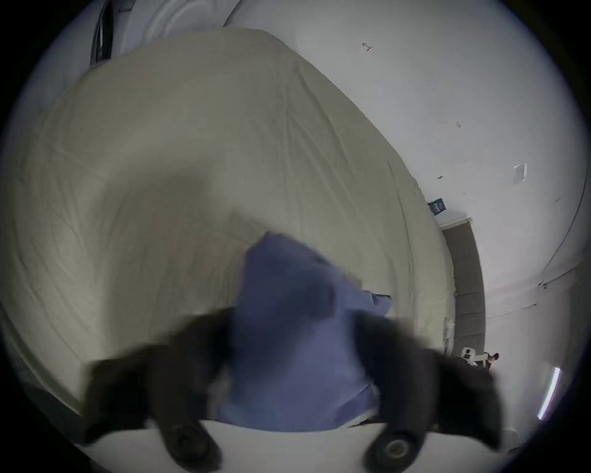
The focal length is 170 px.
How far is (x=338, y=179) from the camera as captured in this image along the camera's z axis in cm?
29.0

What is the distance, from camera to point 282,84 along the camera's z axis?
28.9 cm

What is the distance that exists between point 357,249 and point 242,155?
0.712 feet

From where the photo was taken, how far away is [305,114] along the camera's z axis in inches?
11.68

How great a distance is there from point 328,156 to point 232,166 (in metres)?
0.19

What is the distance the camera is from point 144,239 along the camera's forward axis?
103 millimetres

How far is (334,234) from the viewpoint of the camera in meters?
0.24

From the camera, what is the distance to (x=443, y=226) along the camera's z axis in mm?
1266

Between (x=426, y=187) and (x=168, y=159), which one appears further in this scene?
(x=426, y=187)

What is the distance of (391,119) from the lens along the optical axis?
72.0cm

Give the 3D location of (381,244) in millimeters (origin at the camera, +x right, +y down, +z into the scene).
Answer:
(175, 15, 329)

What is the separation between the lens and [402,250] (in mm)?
403

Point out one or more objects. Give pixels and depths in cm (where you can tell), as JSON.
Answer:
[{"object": "bed", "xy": [160, 160], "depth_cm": 12.2}, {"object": "shirt", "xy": [287, 288]}]

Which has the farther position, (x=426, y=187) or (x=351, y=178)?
(x=426, y=187)

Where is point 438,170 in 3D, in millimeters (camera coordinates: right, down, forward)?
(974, -459, 874)

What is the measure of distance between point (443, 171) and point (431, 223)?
15.52 inches

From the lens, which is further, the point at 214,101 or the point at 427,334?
the point at 427,334

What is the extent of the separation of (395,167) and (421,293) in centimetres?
51.7
